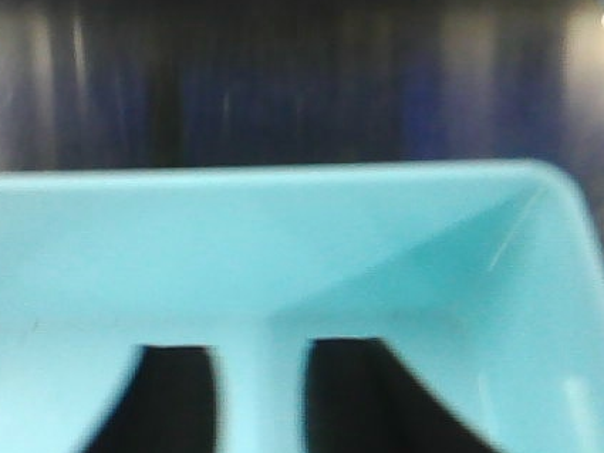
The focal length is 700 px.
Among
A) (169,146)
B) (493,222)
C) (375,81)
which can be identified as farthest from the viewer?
(375,81)

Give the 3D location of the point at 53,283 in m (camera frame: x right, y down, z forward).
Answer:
(-0.094, 0.022, 0.263)

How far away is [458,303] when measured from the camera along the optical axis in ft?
0.966

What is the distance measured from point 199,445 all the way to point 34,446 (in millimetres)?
218

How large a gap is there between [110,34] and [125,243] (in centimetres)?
20.4

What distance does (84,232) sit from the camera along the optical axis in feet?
0.784

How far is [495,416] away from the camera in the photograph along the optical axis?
0.274m

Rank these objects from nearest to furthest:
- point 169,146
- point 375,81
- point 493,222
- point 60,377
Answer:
point 493,222, point 60,377, point 169,146, point 375,81

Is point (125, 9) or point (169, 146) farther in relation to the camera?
point (125, 9)

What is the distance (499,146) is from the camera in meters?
0.379

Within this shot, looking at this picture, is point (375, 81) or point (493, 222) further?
point (375, 81)

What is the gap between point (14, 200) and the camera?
0.734ft

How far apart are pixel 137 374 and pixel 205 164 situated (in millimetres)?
269

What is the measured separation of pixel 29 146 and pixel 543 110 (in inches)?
10.95

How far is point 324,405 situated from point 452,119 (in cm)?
31.2

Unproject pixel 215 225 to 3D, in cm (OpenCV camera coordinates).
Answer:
(-3.0, 0.0, 24.2)

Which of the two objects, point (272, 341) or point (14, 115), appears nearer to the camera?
point (272, 341)

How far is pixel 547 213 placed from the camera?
0.234m

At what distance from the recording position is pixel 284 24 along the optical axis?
0.418 metres

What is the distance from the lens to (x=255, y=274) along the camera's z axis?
270 mm

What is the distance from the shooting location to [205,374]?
0.099m

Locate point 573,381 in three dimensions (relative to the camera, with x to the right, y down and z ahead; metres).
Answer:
(0.080, 0.046, 0.219)

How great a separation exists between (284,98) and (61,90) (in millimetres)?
124
